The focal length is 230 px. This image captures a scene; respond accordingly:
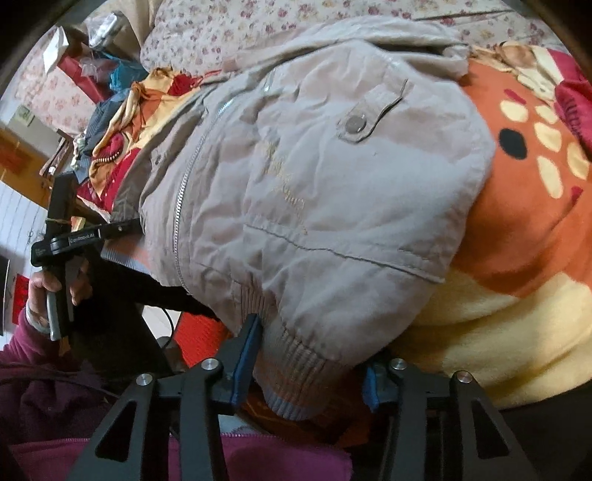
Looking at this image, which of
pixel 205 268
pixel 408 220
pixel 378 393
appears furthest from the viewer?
pixel 205 268

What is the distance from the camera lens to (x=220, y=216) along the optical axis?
0.495ft

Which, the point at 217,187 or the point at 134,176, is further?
the point at 134,176

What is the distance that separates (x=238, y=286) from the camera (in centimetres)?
13.6

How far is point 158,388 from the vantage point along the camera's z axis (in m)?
0.065

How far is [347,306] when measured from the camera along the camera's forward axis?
90mm

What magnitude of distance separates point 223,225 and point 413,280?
0.399 feet

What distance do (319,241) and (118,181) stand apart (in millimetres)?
512

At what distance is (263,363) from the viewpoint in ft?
0.387

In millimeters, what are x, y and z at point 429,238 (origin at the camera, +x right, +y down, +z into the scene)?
(55, -10, 84)

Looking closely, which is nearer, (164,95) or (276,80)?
(276,80)

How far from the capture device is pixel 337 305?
0.302ft

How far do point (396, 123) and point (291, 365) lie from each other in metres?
0.144

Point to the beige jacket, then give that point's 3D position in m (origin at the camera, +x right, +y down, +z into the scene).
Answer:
(314, 185), at (0.010, -0.044, 0.126)

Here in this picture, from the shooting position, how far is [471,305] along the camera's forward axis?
0.086m

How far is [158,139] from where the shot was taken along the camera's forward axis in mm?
257

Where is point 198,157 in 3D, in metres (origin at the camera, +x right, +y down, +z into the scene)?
(-0.083, -0.087, 0.163)

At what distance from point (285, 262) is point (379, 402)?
80 millimetres
